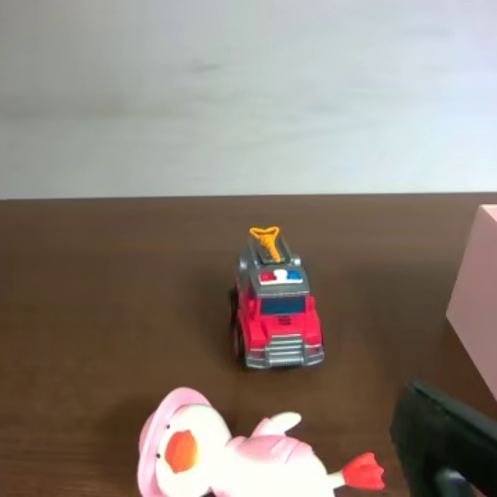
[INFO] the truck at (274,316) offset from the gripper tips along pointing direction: 20 centimetres
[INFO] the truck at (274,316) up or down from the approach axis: down
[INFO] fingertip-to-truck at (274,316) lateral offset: 7 centimetres right
